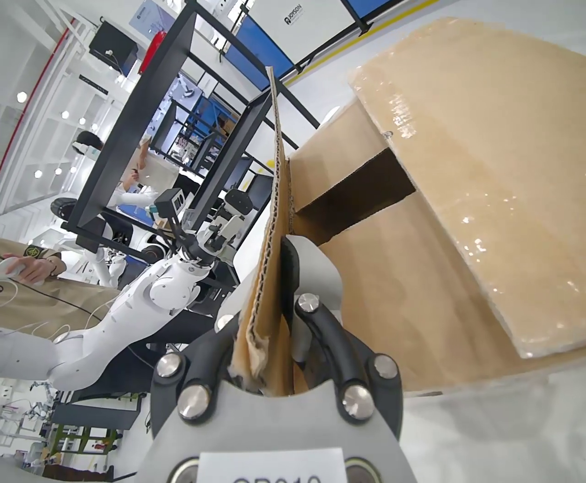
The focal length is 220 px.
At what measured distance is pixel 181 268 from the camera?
423mm

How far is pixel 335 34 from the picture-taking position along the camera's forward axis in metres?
2.33

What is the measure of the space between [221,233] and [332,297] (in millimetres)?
294

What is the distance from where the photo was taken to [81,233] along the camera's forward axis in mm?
617

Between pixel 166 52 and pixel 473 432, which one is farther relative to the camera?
pixel 166 52

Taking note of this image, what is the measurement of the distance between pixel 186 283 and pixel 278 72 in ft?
12.71

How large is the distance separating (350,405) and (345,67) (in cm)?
285.4

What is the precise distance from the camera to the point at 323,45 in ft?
8.35

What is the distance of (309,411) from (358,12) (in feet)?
10.22

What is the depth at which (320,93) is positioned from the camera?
91.90 inches

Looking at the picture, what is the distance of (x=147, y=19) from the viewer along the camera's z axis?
2.33 meters

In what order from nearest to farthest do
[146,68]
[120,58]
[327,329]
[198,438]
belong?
[198,438] → [327,329] → [146,68] → [120,58]

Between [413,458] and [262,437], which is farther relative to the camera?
[413,458]

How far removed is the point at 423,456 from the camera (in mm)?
208

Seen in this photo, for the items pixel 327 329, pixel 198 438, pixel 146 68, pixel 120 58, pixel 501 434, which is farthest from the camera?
pixel 120 58

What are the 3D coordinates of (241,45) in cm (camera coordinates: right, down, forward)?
(-13.3, -60.4, 62.6)

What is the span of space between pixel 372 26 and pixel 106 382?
130.86 inches

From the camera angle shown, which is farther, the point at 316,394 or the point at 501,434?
the point at 501,434

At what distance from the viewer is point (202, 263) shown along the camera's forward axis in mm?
422

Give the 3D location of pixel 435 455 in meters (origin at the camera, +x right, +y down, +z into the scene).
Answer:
(0.147, 0.203, 0.202)

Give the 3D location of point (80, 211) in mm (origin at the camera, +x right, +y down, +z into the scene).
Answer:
(-591, -99, 615)

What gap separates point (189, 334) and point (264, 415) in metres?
0.97

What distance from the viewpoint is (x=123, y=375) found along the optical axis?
653 mm
